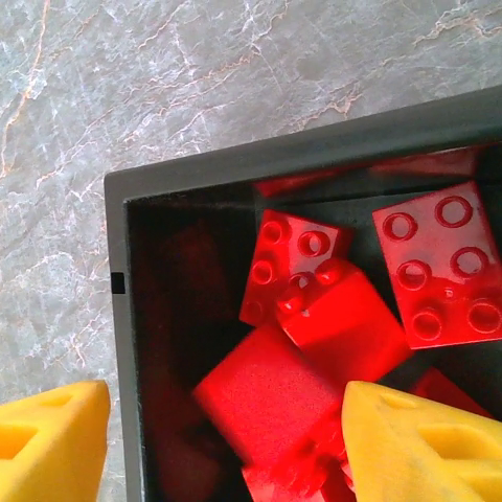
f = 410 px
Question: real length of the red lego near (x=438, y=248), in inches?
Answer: 1.8 inches

